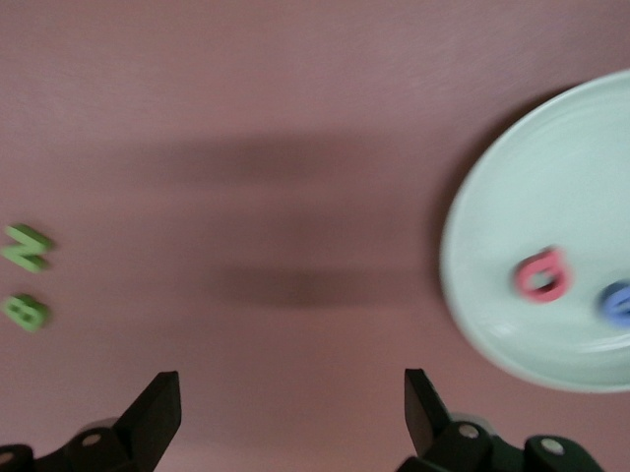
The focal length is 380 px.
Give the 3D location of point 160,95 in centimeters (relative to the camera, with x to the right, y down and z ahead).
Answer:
(-10.4, -9.4, 25.2)

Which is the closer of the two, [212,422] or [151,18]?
[151,18]

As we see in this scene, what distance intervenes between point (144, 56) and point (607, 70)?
280 mm

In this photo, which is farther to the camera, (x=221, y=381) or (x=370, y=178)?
(x=221, y=381)

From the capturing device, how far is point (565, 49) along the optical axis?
0.213 meters

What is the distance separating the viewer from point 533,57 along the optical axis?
21.7cm

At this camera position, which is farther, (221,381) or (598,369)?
(221,381)

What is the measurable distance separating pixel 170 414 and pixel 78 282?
0.223 meters

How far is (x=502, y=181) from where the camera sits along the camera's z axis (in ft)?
0.774

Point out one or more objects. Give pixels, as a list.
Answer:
- blue letter (618,303)

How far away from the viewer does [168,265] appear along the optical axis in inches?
11.49

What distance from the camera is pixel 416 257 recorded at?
26.4 centimetres

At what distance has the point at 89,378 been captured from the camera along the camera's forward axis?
34.0 centimetres

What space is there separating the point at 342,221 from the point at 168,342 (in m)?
0.179

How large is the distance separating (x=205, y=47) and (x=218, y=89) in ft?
0.085

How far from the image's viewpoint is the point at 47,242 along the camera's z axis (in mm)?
296

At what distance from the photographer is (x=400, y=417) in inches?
12.15

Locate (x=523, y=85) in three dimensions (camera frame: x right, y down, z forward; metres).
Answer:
(0.121, -0.090, 0.222)
